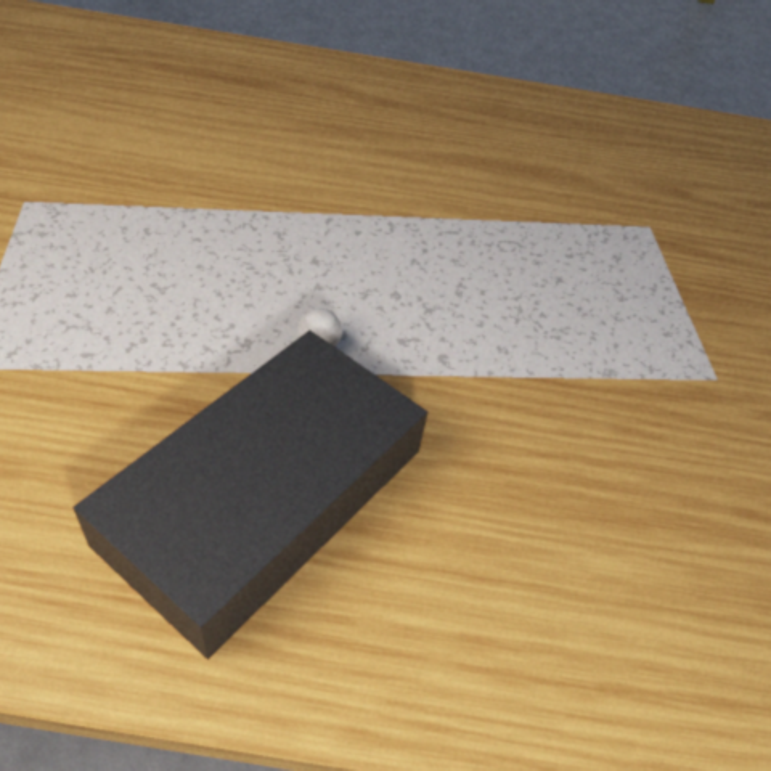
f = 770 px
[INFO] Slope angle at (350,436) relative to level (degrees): 0
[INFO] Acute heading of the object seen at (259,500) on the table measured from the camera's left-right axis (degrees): 51
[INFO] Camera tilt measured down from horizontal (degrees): 50
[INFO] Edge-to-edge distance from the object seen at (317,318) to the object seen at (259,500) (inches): 0.6
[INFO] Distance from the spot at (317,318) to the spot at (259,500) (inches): 8.0
